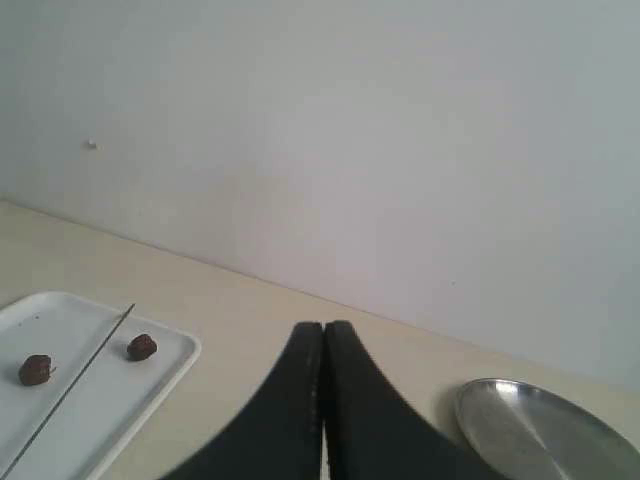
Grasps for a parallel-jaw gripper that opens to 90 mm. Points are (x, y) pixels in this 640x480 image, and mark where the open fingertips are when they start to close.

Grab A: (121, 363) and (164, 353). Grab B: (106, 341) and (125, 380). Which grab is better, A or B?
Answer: A

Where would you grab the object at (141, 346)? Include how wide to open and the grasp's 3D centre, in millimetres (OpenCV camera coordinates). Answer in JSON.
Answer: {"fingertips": [[128, 338], [149, 375]], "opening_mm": 63, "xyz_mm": [-173, 129, 477]}

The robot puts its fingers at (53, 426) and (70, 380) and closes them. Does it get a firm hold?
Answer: No

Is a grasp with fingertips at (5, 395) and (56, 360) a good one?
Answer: Yes

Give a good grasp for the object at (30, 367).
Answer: [[2, 380], [63, 377]]

